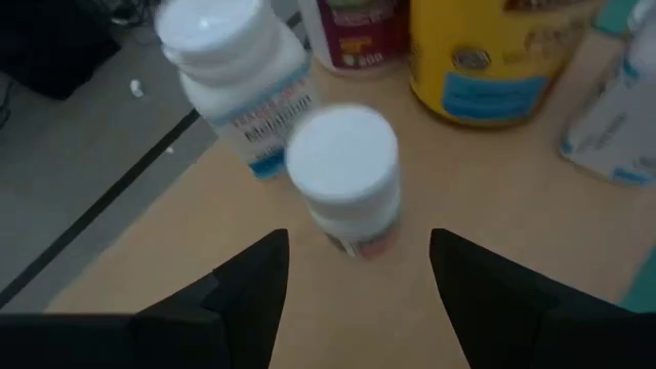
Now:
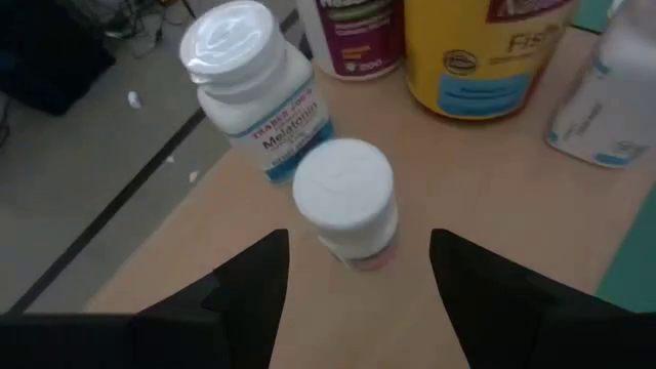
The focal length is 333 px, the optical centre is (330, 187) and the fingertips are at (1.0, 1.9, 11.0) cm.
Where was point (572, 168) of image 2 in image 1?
[587, 183]
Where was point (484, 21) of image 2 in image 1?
[501, 9]
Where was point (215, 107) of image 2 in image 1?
[195, 89]
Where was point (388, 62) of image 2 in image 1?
[391, 58]
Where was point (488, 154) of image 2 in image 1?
[495, 163]
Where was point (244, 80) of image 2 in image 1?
[227, 62]
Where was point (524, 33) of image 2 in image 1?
[544, 28]
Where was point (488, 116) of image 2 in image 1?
[497, 122]
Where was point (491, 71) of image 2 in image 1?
[504, 71]
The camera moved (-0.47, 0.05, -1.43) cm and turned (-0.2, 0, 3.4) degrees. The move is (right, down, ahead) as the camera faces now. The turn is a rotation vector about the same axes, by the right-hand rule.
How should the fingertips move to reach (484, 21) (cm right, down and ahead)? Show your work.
In image 1: (501, 9)
Lens distortion: small
Corrected for the turn = (501, 9) rotated by (0.2, 0, -3.4) degrees = (490, -2)
Shift in y = -2 − 21 = -23 px
Pixels from centre = -2 − 187 = -189 px
Depth = (focal length × move down − pixels from centre × move ahead) ÷ shift = (333 × 0.05 − (-189) × (-1.43)) ÷ (-23) = (16.65 − 270.27) ÷ (-23) = -253.62 ÷ (-23) = 11.0 cm
Right of the camera = (x − centre x) × depth ÷ focal length = (484 − 330) × 11.0 ÷ 333 = 5.1 cm
Down from the camera = (y − centre y) × depth ÷ focal length = (21 − 187) × 11.0 ÷ 333 = -5.5 cm
From the fingertips = (right, down, depth) − fingertips = (5.1, -5.5, 11.0) − (1.0, 1.9, 11.0) = (4.1, -7.4, 0.0) cm
Between the fingers? no
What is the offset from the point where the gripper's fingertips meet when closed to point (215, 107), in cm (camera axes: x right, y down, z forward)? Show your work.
In image 1: (195, 89)
Lens distortion: small
Corrected for the turn = (195, 89) rotated by (0.2, 0, -3.4) degrees = (189, 96)
Shift in x = 189 − 215 = -26 px
Pixels from centre = 189 − 330 = -141 px
Depth = (focal length × move right − pixels from centre × move ahead) ÷ shift = (333 × (-0.47) − (-141) × (-1.43)) ÷ (-26) = (-156.51 − 201.63) ÷ (-26) = -358.14 ÷ (-26) = 13.8 cm
Right of the camera = (x − centre x) × depth ÷ focal length = (215 − 330) × 13.8 ÷ 333 = -4.8 cm
Down from the camera = (y − centre y) × depth ÷ focal length = (107 − 187) × 13.8 ÷ 333 = -3.3 cm
From the fingertips = (right, down, depth) − fingertips = (-4.8, -3.3, 13.8) − (1.0, 1.9, 11.0) = (-5.8, -5.2, 2.8) cm
Between the fingers? no
